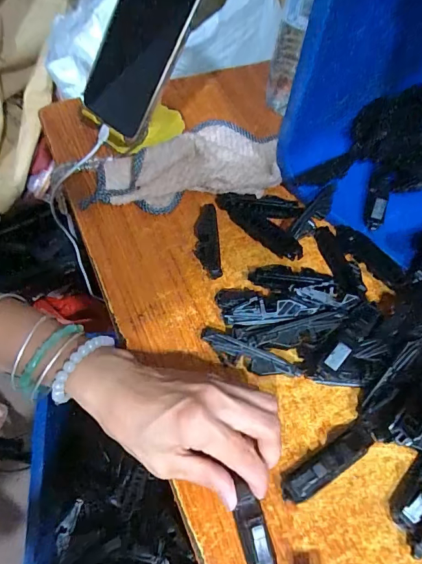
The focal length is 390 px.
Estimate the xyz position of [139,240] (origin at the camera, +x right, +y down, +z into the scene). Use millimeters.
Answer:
(-69, -40, 378)

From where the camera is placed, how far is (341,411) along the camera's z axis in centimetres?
30.6

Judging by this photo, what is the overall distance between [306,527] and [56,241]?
61.9 centimetres

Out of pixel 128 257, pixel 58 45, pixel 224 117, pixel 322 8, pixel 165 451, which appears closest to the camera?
pixel 165 451

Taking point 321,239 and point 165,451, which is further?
point 321,239

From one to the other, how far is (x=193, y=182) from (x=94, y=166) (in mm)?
110

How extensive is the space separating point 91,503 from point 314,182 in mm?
532

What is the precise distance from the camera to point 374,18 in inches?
14.01

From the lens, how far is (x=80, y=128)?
44.5 cm

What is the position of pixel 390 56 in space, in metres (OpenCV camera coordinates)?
(0.193, -0.243, 0.424)

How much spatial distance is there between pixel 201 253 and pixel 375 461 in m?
0.218

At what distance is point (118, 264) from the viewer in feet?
1.189

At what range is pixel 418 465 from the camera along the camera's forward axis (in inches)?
11.19

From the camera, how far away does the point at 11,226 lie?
713 millimetres

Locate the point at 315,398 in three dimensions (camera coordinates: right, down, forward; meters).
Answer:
(0.082, 0.091, 0.310)

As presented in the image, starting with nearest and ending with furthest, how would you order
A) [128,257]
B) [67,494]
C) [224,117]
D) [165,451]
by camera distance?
[165,451] → [128,257] → [224,117] → [67,494]

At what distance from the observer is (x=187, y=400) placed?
0.238 m

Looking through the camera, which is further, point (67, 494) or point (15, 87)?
point (15, 87)

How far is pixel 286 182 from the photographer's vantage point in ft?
1.340

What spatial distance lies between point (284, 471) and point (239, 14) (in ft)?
2.355

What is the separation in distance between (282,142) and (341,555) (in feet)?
1.108

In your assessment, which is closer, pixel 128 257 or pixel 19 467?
pixel 128 257

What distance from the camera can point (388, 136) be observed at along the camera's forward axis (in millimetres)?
426
